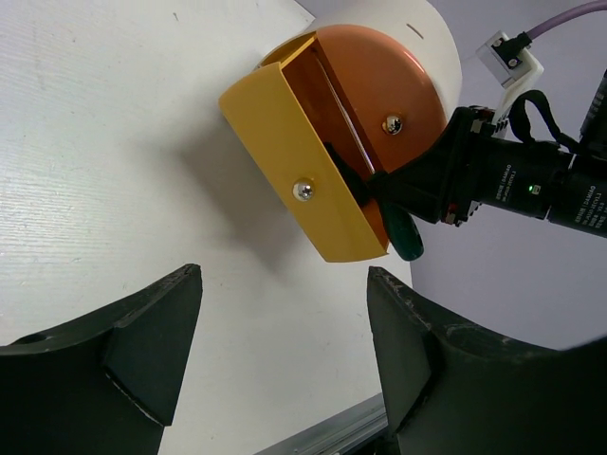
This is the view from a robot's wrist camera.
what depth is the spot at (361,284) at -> 67.7 centimeters
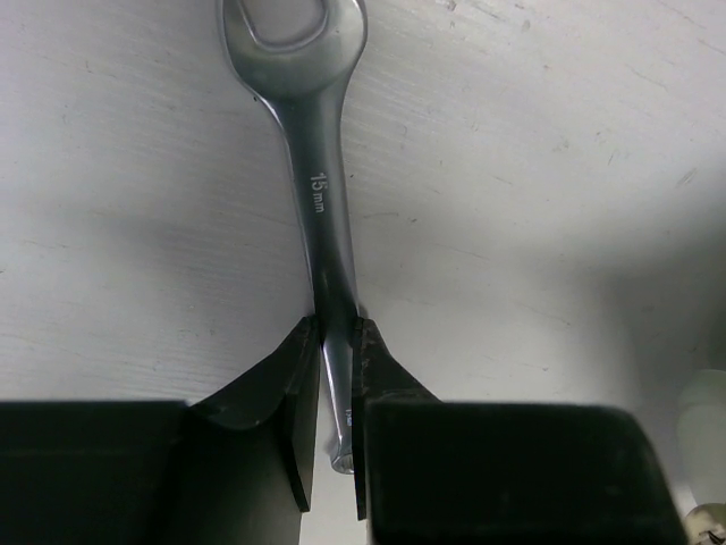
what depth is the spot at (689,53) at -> 10.9 centimeters
